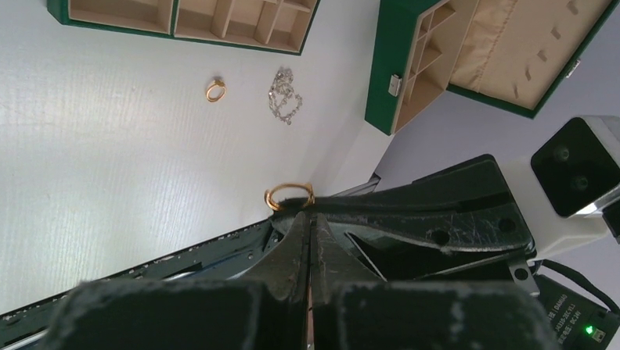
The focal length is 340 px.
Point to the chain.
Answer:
(285, 95)

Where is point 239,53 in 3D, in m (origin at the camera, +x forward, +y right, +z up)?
(0.328, -0.069, 0.119)

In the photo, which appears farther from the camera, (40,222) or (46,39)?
(40,222)

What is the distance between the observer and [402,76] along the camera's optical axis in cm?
49.0

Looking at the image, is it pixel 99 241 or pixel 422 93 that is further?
pixel 422 93

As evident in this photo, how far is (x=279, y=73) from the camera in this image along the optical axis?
1.256 ft

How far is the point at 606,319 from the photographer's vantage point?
0.193 metres

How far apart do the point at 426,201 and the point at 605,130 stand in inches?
3.53

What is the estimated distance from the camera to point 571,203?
169mm

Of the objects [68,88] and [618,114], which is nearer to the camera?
[68,88]

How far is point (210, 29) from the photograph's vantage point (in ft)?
0.926

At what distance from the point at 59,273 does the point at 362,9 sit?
45.0 centimetres

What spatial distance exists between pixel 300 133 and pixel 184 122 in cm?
19.8

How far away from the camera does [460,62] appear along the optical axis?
24.22 inches

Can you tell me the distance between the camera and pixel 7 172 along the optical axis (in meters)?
0.243

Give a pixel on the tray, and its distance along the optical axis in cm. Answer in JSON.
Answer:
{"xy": [184, 11], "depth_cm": 26.0}

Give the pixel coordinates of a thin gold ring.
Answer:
[290, 197]

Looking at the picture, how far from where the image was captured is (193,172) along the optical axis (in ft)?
1.255

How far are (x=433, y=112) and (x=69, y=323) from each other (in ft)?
2.794

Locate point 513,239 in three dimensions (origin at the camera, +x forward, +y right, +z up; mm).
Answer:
(160, 99, -31)
